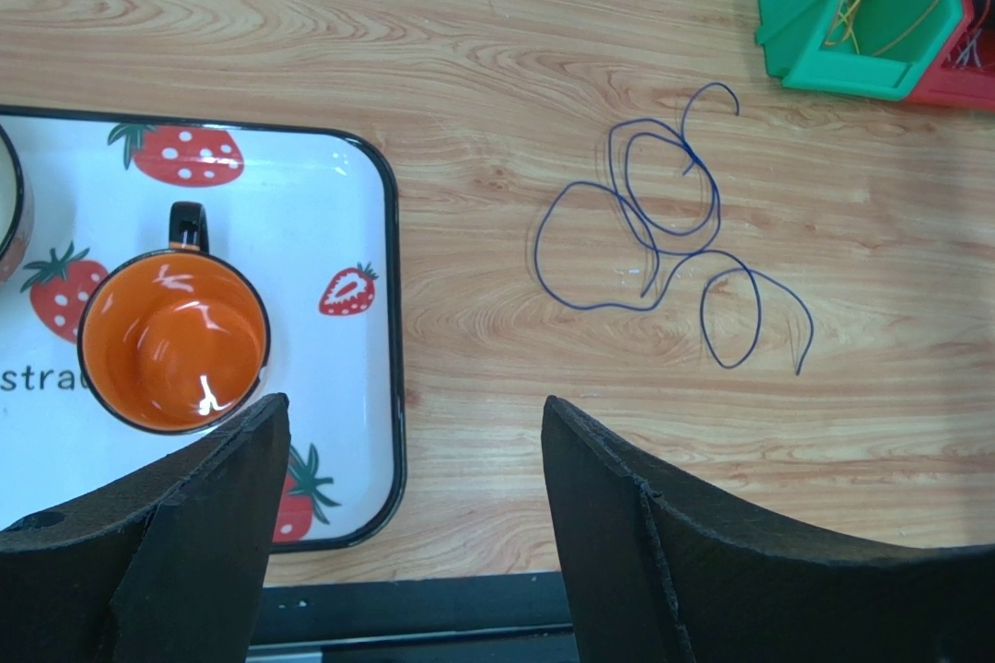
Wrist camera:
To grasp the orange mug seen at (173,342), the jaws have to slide left.
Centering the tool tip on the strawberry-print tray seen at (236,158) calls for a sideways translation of five inches to the left.
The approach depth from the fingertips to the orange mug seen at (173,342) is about six inches.
